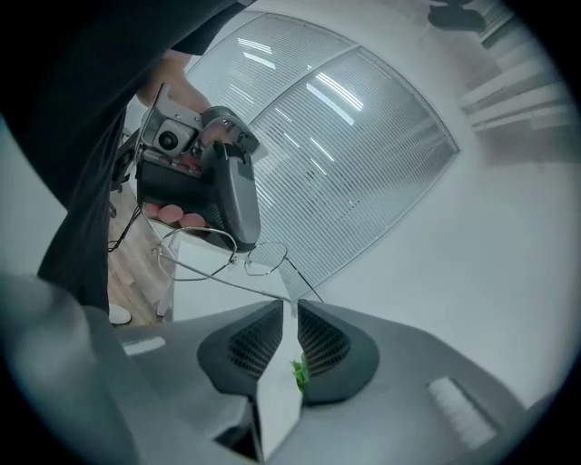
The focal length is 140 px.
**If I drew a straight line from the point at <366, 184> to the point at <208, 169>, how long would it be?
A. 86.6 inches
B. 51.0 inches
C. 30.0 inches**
C

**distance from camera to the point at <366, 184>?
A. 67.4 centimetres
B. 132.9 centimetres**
A

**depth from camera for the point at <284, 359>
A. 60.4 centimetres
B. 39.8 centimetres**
B

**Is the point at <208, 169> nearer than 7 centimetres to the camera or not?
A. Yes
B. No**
B

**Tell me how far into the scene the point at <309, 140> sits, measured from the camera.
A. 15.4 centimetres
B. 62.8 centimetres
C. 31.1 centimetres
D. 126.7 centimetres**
B

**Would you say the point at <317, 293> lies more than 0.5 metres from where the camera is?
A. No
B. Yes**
B

